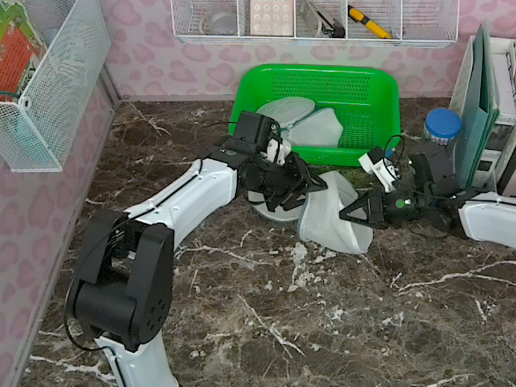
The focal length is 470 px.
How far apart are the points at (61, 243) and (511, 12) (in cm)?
112.5
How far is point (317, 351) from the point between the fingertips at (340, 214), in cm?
24.2
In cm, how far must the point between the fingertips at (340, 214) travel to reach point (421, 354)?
28.0
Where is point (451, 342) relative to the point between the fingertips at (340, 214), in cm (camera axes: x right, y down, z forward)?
19.5, 22.0, -4.6
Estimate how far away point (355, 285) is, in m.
0.910
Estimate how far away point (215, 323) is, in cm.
87.0
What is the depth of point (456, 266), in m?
0.938
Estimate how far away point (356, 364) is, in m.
0.824
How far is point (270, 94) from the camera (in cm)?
120.6
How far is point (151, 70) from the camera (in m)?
1.208
